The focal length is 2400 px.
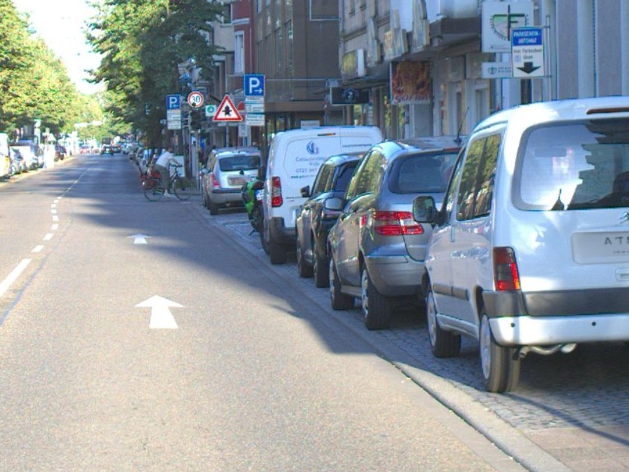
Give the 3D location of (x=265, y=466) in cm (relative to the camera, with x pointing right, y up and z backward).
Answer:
(-24, -113, -1189)

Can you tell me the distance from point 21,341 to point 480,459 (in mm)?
7865

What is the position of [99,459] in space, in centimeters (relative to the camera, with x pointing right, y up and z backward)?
(-108, -112, -1209)

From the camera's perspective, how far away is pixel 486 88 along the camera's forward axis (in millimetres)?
45283

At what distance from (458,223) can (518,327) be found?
2.61 metres

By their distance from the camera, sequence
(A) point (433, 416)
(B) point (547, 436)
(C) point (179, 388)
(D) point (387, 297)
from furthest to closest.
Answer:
(D) point (387, 297)
(C) point (179, 388)
(A) point (433, 416)
(B) point (547, 436)

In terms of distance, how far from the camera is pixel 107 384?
15958 mm

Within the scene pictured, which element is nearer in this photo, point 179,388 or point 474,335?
point 179,388

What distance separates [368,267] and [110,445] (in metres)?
9.13

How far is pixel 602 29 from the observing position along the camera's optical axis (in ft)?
113

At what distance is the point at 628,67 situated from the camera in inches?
1282

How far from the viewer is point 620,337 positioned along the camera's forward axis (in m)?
14.4

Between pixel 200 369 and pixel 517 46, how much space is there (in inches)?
833

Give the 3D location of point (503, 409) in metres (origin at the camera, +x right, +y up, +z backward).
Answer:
(1.14, -1.04, -14.55)

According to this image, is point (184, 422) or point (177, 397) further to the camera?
point (177, 397)

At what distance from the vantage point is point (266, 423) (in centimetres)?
1398

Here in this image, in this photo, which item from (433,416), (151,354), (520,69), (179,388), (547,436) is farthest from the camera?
(520,69)

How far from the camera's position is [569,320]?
569 inches

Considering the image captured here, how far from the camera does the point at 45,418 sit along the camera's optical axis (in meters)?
14.0

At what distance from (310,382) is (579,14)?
20314mm

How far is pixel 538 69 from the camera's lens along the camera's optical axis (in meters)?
35.1

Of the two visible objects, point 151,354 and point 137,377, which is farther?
point 151,354

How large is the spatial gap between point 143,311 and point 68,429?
33.4 ft
